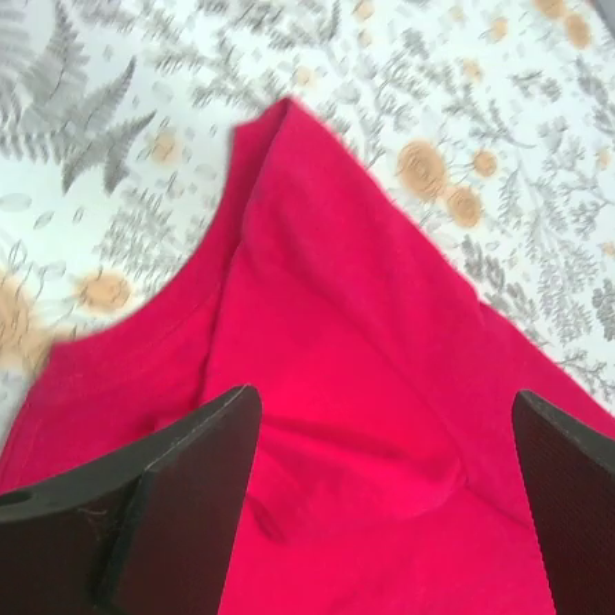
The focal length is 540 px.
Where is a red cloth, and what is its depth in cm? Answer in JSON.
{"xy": [386, 545], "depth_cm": 33.9}
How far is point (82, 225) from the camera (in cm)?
26.1
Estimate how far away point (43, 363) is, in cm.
25.2
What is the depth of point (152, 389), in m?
0.271
